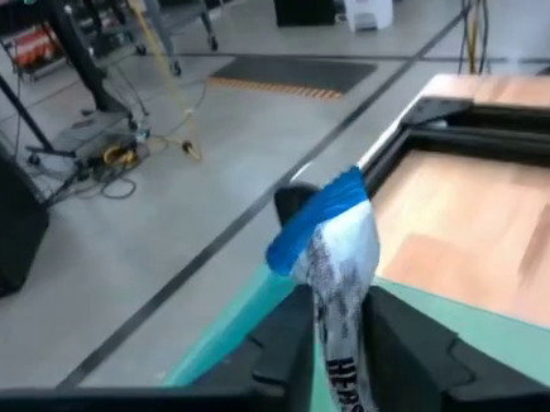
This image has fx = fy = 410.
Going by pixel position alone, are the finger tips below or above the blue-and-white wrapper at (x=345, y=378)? above
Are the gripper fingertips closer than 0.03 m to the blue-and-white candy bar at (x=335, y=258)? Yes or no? yes
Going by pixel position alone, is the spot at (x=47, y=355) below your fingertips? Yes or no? yes
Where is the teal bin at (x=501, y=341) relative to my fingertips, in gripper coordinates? 0.088 m to the right, 0.065 m down, 0.075 m forward
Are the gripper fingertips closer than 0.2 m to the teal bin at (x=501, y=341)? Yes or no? yes
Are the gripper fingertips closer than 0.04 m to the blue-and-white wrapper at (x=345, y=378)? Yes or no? yes
